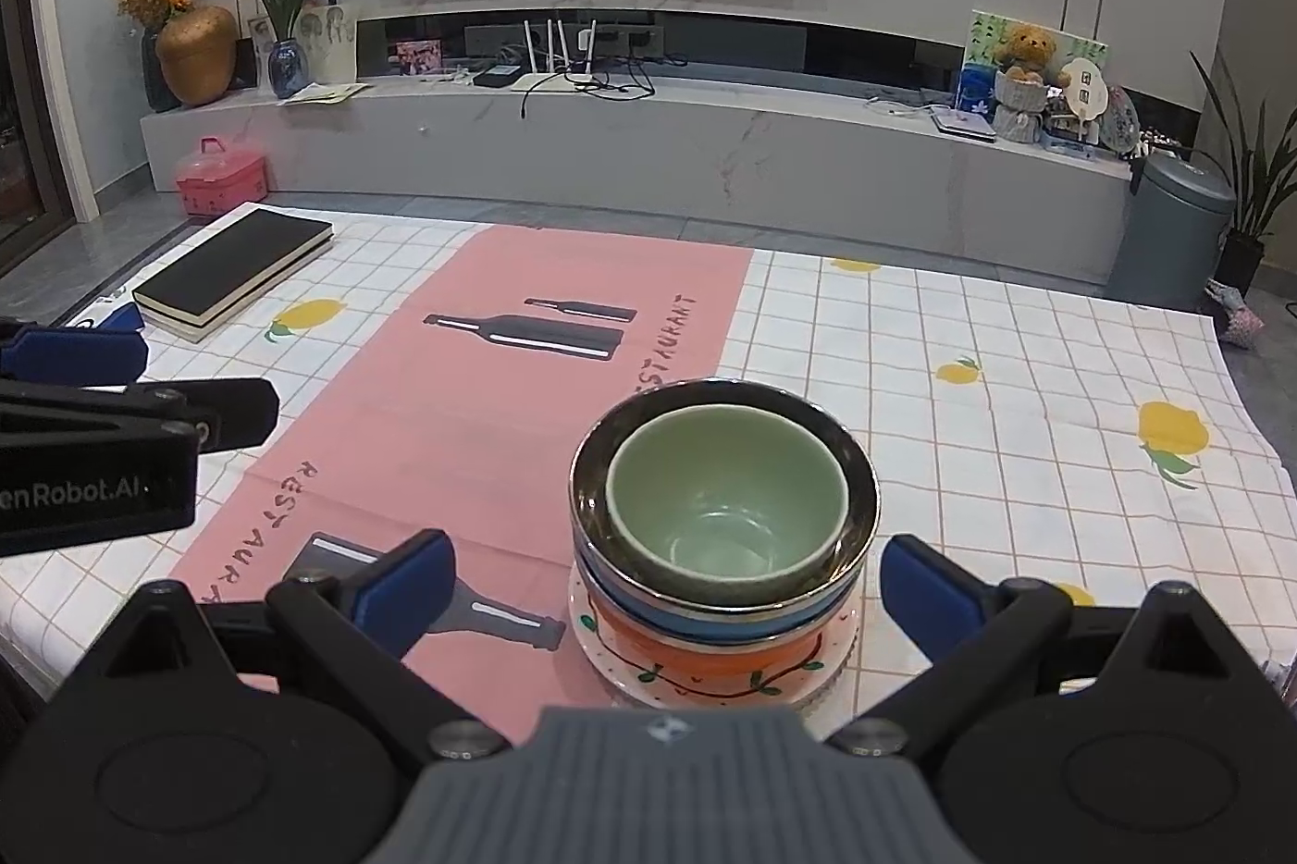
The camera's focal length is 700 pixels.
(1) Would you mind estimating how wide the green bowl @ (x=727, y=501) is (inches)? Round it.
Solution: Approximately 4 in.
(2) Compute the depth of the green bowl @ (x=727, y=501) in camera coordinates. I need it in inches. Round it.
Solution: 12 in, roughly.
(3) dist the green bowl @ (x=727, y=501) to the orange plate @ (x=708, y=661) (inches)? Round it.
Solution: Looks like 3 in.
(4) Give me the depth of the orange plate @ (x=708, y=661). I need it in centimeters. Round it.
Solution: I'd say 26 cm.
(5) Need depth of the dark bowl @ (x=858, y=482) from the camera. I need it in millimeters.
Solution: Approximately 278 mm.
